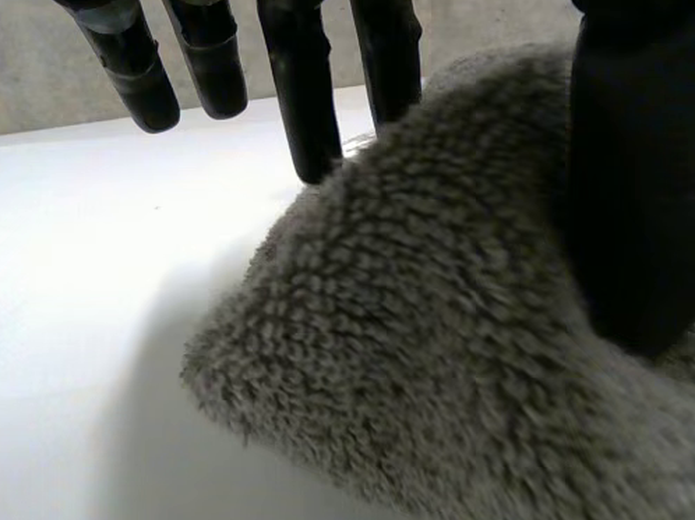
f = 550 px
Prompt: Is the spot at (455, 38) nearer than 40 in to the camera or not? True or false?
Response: true

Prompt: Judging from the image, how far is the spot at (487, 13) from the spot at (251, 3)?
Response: roughly 10.9 in

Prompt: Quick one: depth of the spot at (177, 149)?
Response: roughly 19.6 in

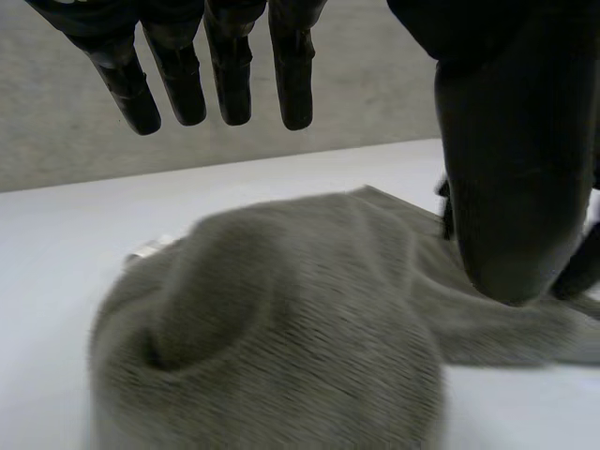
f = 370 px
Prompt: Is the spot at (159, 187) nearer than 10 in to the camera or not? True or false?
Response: false

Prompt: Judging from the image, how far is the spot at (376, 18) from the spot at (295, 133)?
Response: roughly 11.9 in

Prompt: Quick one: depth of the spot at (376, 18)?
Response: roughly 31.3 in

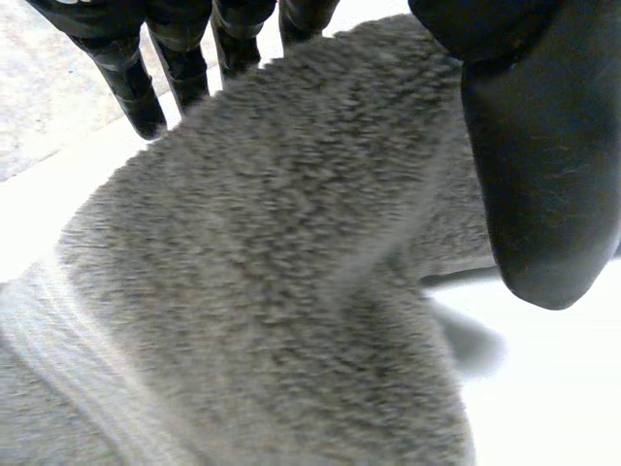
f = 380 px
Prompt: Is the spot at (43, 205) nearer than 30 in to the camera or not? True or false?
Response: true

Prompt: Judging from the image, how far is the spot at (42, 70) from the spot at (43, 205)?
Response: roughly 9.4 in

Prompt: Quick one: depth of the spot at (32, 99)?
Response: roughly 21.2 in

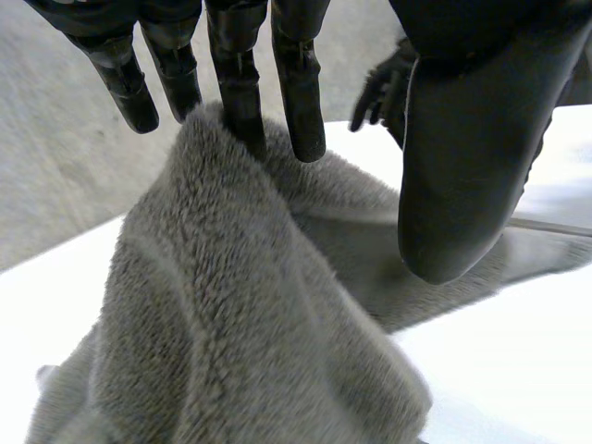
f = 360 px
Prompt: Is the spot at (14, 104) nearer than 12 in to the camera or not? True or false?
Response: false

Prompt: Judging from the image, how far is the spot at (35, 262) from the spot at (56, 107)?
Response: roughly 10.1 in

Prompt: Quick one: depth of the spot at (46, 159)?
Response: roughly 23.6 in

